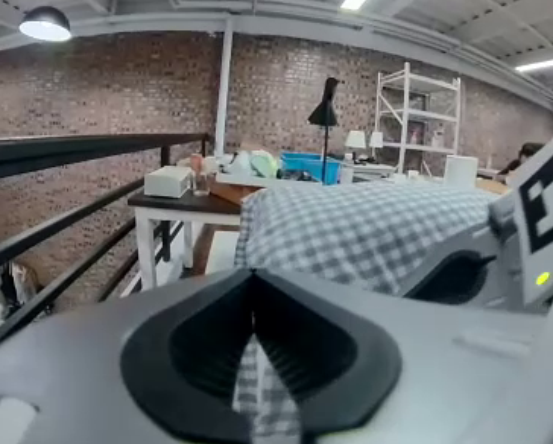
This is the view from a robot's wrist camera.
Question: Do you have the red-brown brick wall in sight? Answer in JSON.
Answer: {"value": true}

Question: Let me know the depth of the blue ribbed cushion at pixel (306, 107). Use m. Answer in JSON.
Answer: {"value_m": null}

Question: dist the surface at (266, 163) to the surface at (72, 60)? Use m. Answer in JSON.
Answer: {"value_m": 3.79}

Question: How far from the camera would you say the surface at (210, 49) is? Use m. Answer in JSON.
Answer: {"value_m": 2.32}

